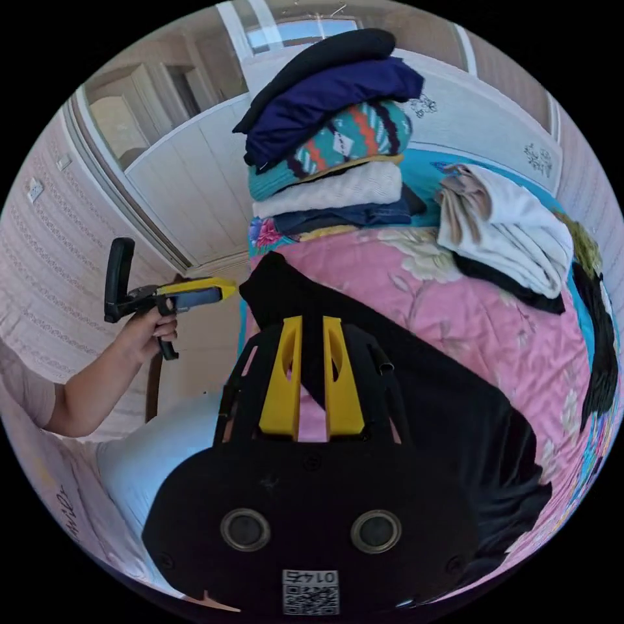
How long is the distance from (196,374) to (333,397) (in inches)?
50.94

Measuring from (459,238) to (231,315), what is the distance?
123.8 centimetres

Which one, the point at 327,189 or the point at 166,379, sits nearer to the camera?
the point at 327,189

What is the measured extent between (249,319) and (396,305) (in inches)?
10.11

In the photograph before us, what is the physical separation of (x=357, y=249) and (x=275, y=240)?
7.70 inches

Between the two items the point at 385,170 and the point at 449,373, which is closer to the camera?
the point at 449,373

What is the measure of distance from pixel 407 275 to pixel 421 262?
49 millimetres

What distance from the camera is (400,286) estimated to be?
10.93 inches

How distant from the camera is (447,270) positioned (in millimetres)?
285

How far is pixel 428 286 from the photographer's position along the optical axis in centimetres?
27.3

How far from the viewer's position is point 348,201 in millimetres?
326

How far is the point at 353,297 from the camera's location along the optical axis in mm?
284

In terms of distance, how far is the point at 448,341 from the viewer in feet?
0.765

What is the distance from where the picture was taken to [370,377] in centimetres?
7.6

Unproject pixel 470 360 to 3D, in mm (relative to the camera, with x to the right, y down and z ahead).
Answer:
(239, 62, 215)

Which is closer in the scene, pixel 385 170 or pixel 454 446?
pixel 454 446

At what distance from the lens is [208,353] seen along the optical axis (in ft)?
3.565

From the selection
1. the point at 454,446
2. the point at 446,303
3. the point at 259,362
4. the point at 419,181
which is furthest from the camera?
the point at 419,181

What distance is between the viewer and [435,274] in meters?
0.282

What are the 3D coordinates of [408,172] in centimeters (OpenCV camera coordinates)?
(30.0, -46.7, 42.4)

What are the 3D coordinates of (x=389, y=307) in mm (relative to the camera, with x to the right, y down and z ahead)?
(114, -18, 266)

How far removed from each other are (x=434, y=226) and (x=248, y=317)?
18.10 inches

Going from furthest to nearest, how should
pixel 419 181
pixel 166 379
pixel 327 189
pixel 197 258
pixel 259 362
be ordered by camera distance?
pixel 197 258 > pixel 166 379 > pixel 419 181 > pixel 327 189 > pixel 259 362
